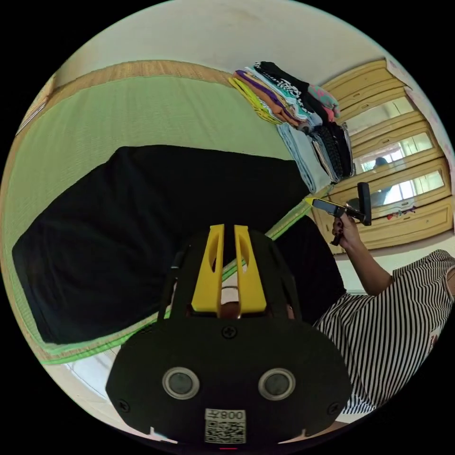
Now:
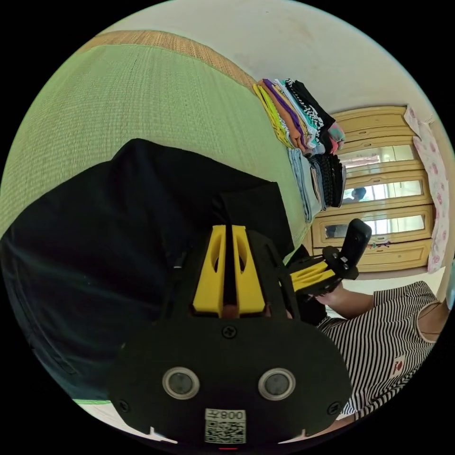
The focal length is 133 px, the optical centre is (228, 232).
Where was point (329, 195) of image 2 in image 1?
[338, 163]
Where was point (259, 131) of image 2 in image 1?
[232, 116]
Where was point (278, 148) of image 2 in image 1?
[262, 126]
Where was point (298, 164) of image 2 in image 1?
[289, 137]
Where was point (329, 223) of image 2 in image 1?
[351, 196]
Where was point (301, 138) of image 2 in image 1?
[284, 111]
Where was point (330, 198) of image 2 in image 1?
[339, 167]
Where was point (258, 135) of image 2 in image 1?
[229, 120]
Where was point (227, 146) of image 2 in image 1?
[190, 137]
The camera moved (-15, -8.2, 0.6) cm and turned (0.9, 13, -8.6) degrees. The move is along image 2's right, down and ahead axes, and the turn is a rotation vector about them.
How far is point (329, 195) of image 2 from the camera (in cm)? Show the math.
Match in image 1: (338, 163)
Lens distortion: too large to triangulate
Depth ≈ 104.2 cm
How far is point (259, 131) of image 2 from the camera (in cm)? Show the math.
Match in image 1: (232, 116)
Lens distortion: too large to triangulate
Depth ≈ 48.0 cm
